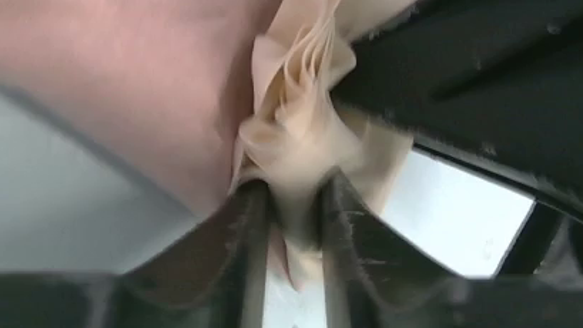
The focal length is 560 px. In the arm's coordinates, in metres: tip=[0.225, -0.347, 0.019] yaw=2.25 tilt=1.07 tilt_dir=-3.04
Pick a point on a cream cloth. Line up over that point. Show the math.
Cream cloth: pixel (298, 136)
Spot straight below the gripper: (260, 173)
Error right in the picture ≈ -0.016 m (as if seen from straight overhead; perspective puts the point's pixel right of the landing spot)
Error up in the picture ≈ 0.014 m
Picture right, in the arm's axes = (cos(yaw), sin(yaw)) = (cos(2.25), sin(2.25)) = (-0.628, 0.778)
Picture up, in the arm's axes = (-sin(yaw), cos(yaw)) = (-0.778, -0.628)
Move = error right · picture right + error up · picture up = -0.016 · (-0.628, 0.778) + 0.014 · (-0.778, -0.628) = (-0.001, -0.021) m
Goal = tip + move = (0.225, -0.347) + (-0.001, -0.021) = (0.224, -0.368) m
Length of the move = √((-0.001)² + (-0.021)²) = 0.021 m
Lined up already (within 0.02 m)? 0.021 ≥ 0.02, so no
